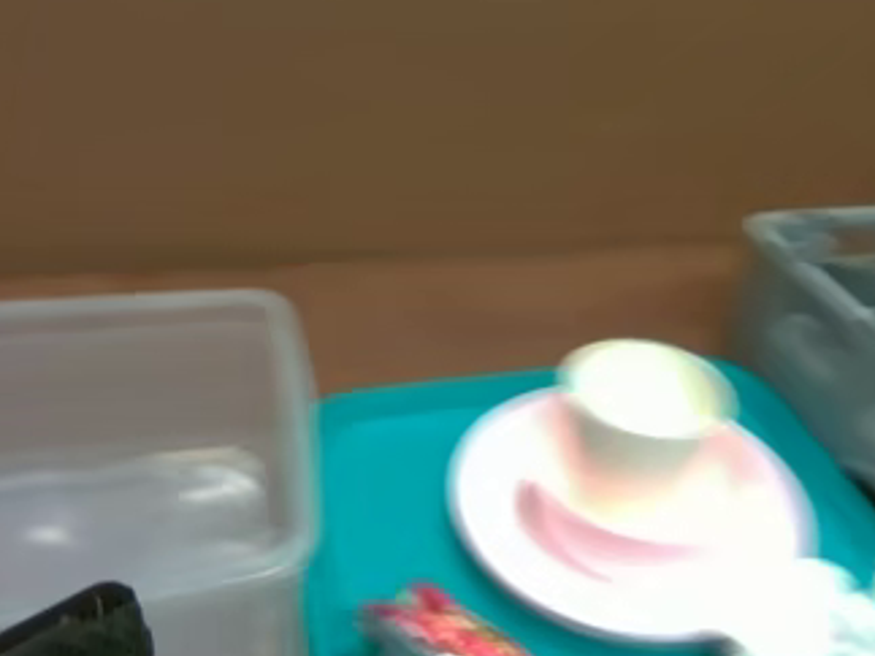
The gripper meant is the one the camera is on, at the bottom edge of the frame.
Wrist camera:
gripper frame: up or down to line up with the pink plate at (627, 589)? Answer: down
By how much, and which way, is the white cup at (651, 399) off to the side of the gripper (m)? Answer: right by 0.038
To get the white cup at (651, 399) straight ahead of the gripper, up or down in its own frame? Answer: down
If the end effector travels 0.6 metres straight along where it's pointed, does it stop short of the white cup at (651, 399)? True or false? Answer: false
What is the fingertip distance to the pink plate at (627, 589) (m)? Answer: 0.337
